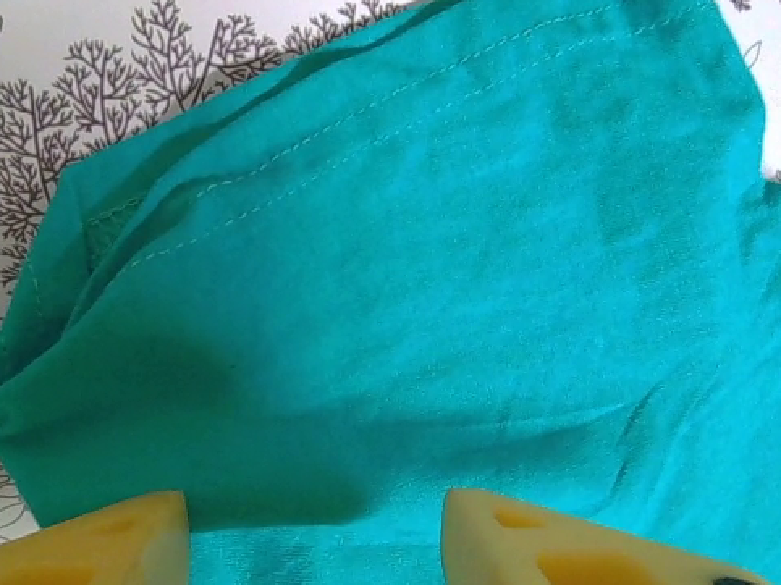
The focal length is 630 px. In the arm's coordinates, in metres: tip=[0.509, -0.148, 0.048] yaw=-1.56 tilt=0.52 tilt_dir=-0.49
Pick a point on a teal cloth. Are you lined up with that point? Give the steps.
Teal cloth: pixel (477, 248)
Where the gripper would land: (283, 476)
Error right in the picture ≈ 0.040 m
Error up in the picture ≈ 0.043 m
Picture right, in the arm's axes = (cos(yaw), sin(yaw)) = (cos(-1.56), sin(-1.56)) = (0.011, -1.000)
Picture up, in the arm's axes = (-sin(yaw), cos(yaw)) = (1.000, 0.011)
Move = error right × picture right + error up × picture up = 0.040 × (0.011, -1.000) + 0.043 × (1.000, 0.011) = (0.043, -0.040) m
Goal = tip + move = (0.509, -0.148) + (0.043, -0.040) = (0.552, -0.188) m
Length of the move = √(0.043² + (-0.040)²) = 0.059 m
Lined up (within 0.02 m)? 0.059 ≥ 0.02, so no
